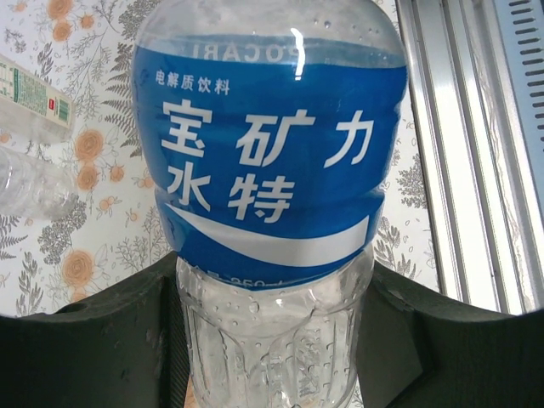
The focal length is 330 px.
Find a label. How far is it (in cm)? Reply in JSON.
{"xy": [269, 155], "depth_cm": 6.4}
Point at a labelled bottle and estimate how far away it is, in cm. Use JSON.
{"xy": [267, 101], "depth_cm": 6.0}
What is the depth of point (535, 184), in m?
0.299
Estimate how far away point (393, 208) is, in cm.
32.0
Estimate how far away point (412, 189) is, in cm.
32.0
